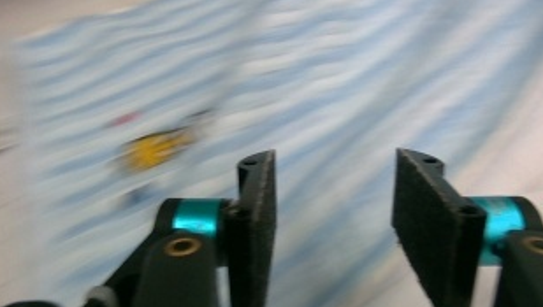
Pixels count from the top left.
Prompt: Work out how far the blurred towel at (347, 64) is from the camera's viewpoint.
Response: 19.5 cm

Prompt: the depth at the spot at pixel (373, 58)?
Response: 19.5 cm

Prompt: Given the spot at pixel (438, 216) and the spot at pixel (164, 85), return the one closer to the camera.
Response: the spot at pixel (438, 216)

